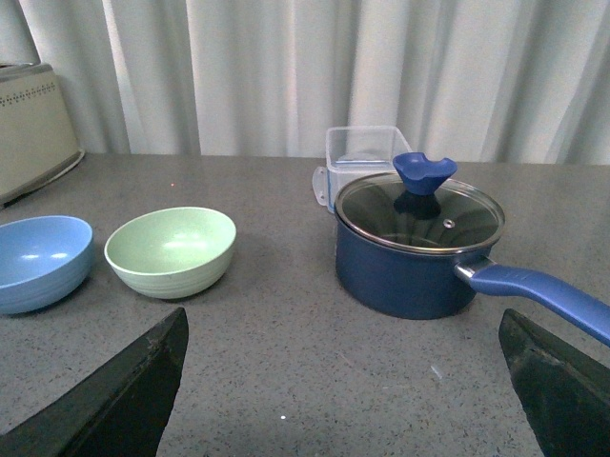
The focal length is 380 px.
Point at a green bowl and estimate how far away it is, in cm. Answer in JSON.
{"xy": [170, 252], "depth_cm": 44.9}
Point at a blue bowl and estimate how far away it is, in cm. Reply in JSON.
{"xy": [48, 249], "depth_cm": 43.8}
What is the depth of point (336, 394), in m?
0.300
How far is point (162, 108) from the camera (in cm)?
72.5
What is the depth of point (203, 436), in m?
0.271
